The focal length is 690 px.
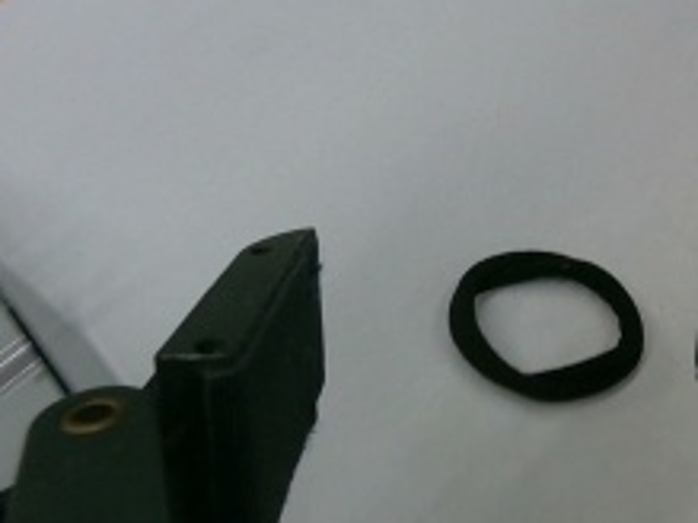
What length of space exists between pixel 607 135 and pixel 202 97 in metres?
0.152

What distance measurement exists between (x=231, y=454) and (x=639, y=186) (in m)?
0.168

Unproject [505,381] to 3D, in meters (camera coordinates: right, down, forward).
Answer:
(0.041, 0.031, 0.179)

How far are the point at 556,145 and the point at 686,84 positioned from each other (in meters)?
0.052

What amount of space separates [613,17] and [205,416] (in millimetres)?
231

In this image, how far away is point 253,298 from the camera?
8.5cm

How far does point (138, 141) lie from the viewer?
0.878 ft

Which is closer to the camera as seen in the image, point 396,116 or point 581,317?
point 581,317

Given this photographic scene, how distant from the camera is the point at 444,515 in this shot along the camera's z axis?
6.55 inches

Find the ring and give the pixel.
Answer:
[546, 326]

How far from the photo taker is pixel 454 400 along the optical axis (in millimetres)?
181

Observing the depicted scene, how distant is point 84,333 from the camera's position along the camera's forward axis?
0.225 m

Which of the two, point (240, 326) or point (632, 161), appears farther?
point (632, 161)

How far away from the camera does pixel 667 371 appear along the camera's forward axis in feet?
0.556

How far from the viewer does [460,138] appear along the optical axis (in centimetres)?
22.9

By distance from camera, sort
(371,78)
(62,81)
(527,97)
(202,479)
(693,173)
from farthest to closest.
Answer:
(62,81) → (371,78) → (527,97) → (693,173) → (202,479)

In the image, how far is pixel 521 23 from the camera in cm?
25.4

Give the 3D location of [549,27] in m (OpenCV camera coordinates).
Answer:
(0.076, -0.088, 0.249)
